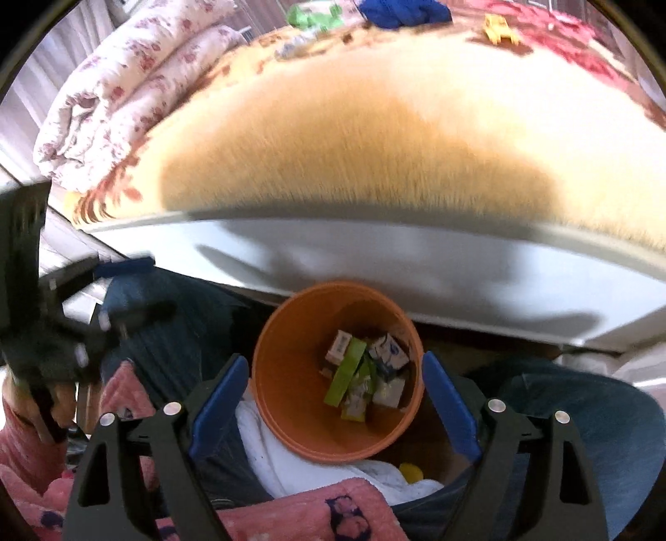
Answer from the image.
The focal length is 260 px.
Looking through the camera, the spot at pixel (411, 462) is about 16.8 inches away.
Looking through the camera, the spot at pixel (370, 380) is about 18.0 inches away.
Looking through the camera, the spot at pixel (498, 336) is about 17.3 inches away.
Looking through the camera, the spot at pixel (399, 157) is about 4.4 inches away.
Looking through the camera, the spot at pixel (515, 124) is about 3.2 inches away.
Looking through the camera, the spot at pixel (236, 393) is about 3.8 inches away.
